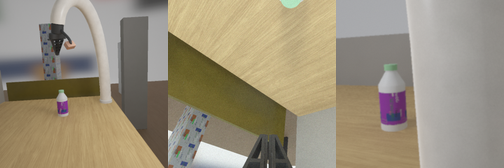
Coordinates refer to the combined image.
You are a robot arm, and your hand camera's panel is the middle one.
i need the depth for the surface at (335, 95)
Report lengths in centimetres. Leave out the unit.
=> 59.1
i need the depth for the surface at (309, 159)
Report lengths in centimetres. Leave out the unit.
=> 62.1
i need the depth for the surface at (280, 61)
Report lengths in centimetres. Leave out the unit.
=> 51.4
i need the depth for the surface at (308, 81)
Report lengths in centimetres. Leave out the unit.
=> 56.2
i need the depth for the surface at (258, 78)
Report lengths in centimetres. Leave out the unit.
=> 61.3
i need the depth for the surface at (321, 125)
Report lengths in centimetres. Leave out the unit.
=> 66.0
